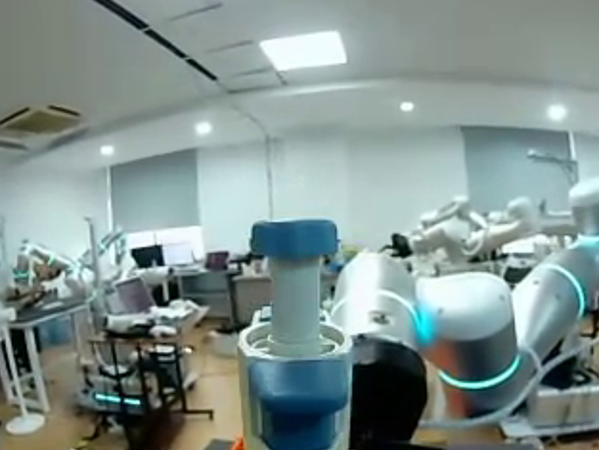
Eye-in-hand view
<question>Work out how far the surface at column 523, row 429 is from the camera's viewpoint.
[A] 3.64 m
[B] 1.74 m</question>
<answer>B</answer>
<question>In terms of distance to the camera, which is greater: the surface at column 542, row 301 or the surface at column 180, row 395?
[A] the surface at column 542, row 301
[B] the surface at column 180, row 395</question>
<answer>B</answer>
<question>Depth to the surface at column 584, row 154, please.
[A] 4.78 m
[B] 1.23 m
[C] 1.93 m
[D] 3.04 m</question>
<answer>A</answer>
<question>Depth-wise, the surface at column 125, row 50 or the surface at column 127, row 157: which comes first?
[A] the surface at column 127, row 157
[B] the surface at column 125, row 50</question>
<answer>B</answer>
<question>Camera-to-surface at column 177, row 399 range?
[A] 2.62 m
[B] 1.39 m</question>
<answer>A</answer>
<question>how far is the surface at column 125, row 50 from the surface at column 542, row 301 in real life
[A] 4.45 m
[B] 2.97 m
[C] 1.99 m
[D] 1.33 m</question>
<answer>B</answer>
